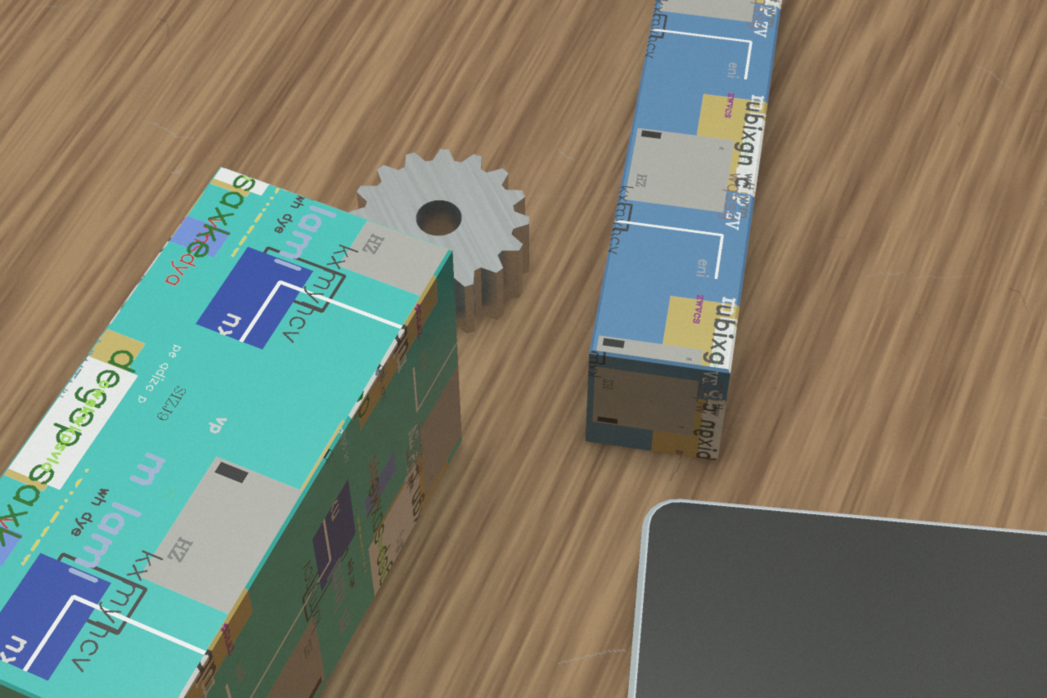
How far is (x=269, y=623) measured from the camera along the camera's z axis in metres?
0.48

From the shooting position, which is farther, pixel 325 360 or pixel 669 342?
pixel 669 342

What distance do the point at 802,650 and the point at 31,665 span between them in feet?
0.68

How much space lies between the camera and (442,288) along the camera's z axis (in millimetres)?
516

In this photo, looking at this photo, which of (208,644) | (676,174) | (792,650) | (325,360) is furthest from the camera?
(676,174)

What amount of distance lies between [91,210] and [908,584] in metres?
0.28

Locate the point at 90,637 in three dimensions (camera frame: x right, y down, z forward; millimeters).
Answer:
(-97, 65, 448)

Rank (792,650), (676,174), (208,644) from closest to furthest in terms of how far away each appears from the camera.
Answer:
(208,644) → (792,650) → (676,174)

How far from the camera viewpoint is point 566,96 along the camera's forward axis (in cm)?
66.6

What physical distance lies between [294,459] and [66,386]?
0.06 m

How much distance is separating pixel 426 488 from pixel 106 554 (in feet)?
0.42

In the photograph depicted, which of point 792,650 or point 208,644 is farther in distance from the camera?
point 792,650

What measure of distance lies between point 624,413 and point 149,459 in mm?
152

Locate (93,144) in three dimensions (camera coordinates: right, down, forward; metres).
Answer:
(-0.141, -0.067, 0.654)

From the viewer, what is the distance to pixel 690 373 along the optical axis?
549mm

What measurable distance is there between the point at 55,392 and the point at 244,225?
0.12m

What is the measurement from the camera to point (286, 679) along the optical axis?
0.51 meters

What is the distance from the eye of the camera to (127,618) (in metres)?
0.45

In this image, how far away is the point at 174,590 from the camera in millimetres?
455

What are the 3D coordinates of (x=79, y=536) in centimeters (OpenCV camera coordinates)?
(-10.3, 4.3, 46.3)

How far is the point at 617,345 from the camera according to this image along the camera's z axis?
550 mm

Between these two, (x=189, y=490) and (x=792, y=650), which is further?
(x=792, y=650)

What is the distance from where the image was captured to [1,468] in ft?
1.91
